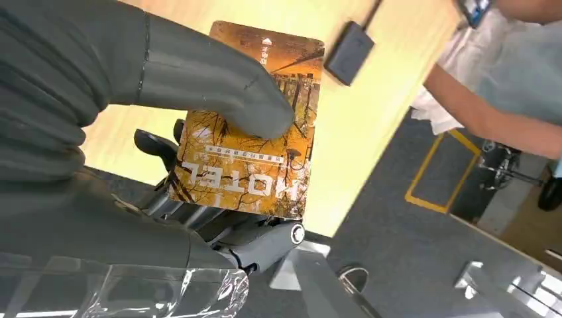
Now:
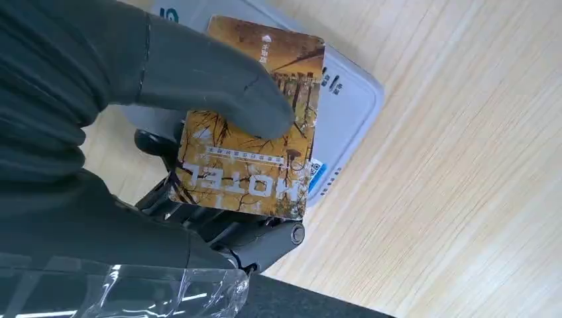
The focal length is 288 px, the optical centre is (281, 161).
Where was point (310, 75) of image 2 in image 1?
moved
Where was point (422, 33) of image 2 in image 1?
out of view
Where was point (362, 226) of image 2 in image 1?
[143, 122]
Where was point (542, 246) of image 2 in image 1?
hidden
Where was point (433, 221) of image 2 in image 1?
hidden
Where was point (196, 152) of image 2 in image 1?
moved
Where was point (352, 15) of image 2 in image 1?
out of view
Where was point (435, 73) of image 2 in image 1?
[171, 13]
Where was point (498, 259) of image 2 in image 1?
hidden
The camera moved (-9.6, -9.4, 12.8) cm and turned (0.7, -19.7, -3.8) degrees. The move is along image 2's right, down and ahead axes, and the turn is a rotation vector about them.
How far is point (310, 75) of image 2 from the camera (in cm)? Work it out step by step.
Match in image 1: it moved, so can't triangulate
Estimated depth ≈ 12.0 cm
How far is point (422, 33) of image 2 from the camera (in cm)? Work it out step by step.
Match in image 1: out of view, so can't triangulate
Estimated depth ≈ 17.1 cm
